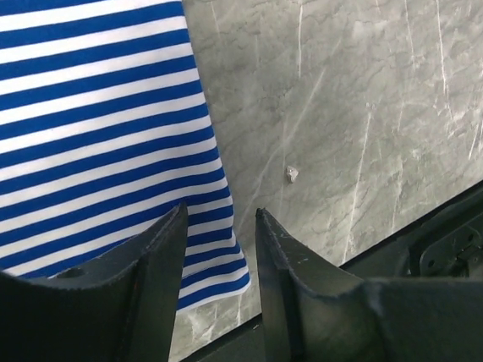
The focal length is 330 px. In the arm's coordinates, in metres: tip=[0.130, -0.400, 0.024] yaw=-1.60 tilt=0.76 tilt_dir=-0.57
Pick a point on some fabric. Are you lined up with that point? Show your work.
Fabric: at (89, 135)
Spot straight below the gripper: (215, 210)
Offset right in the picture ~ -0.051 m
Offset up in the picture ~ 0.038 m
Picture right, in the arm's axes = (cos(yaw), sin(yaw)) = (cos(-1.60), sin(-1.60)) = (-0.029, -1.000)
Picture up, in the arm's axes = (-sin(yaw), cos(yaw)) = (1.000, -0.029)
Move = offset right * picture right + offset up * picture up = -0.051 * (-0.029, -1.000) + 0.038 * (1.000, -0.029) = (0.039, 0.050) m
Goal = tip + move = (0.130, -0.400) + (0.039, 0.050) = (0.169, -0.350) m
Distance to move = sqrt(0.039**2 + 0.050**2) = 0.063 m
Lined up (within 0.02 m)? 0.063 >= 0.02, so no
